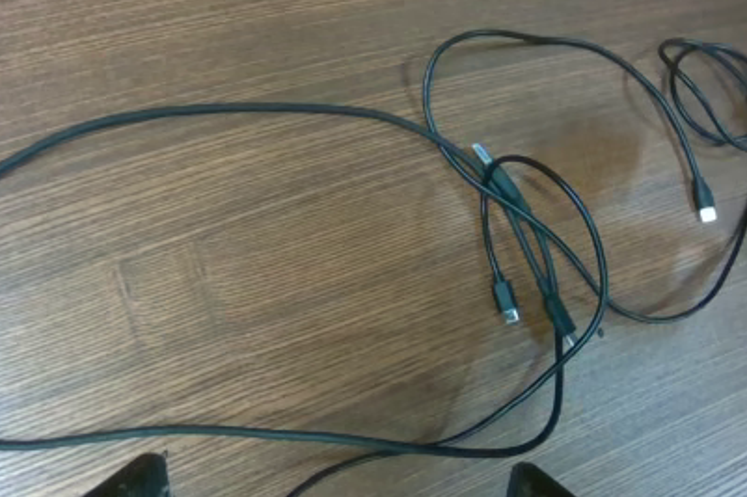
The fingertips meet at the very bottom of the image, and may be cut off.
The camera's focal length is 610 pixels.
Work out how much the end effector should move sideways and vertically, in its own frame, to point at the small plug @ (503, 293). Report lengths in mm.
Right by 87 millimetres / down by 84 millimetres

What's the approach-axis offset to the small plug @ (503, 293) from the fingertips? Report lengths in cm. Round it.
~22 centimetres

